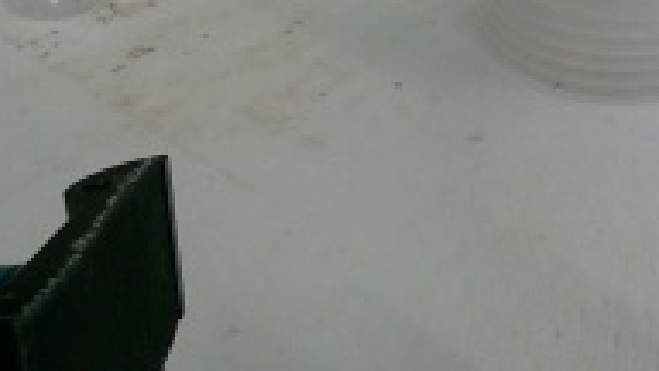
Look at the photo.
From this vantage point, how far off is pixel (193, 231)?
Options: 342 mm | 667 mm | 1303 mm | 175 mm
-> 175 mm
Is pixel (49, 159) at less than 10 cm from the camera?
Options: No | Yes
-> No
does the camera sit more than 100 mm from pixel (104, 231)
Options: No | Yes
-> No
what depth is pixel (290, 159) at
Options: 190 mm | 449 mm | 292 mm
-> 190 mm
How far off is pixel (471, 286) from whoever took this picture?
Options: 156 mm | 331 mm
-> 156 mm
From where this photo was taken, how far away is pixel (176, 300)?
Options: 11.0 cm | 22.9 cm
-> 11.0 cm
